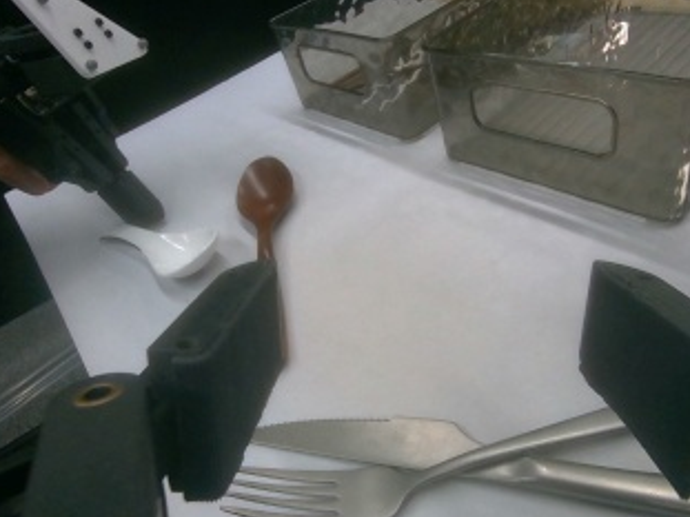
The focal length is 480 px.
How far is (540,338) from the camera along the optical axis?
0.20 metres

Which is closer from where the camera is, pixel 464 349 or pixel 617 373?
pixel 617 373

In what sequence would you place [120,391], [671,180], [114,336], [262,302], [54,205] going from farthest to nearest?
[54,205], [114,336], [671,180], [262,302], [120,391]

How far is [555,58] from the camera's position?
367 mm

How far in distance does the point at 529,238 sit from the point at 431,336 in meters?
0.08

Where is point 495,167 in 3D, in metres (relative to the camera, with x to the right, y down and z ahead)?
(0.093, -0.056, 0.288)

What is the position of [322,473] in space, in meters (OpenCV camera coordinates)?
(-0.008, 0.083, 0.187)

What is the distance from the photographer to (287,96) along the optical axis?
0.47 metres

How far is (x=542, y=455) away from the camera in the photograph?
0.16 meters

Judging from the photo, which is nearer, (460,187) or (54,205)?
(460,187)

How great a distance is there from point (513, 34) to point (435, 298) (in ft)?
0.70

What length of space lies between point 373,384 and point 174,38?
43.35 inches

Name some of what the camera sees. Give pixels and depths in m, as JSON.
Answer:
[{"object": "white spoon", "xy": [171, 247], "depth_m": 0.319}, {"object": "wooden spoon", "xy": [265, 196], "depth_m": 0.324}, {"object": "fork", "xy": [362, 491], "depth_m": 0.175}, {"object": "knife", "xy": [382, 438], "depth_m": 0.189}]

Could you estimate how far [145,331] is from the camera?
0.28 meters

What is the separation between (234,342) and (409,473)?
126 millimetres

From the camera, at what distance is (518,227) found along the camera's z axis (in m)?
0.26

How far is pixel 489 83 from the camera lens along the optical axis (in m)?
0.25

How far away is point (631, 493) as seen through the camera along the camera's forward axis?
14.7 cm
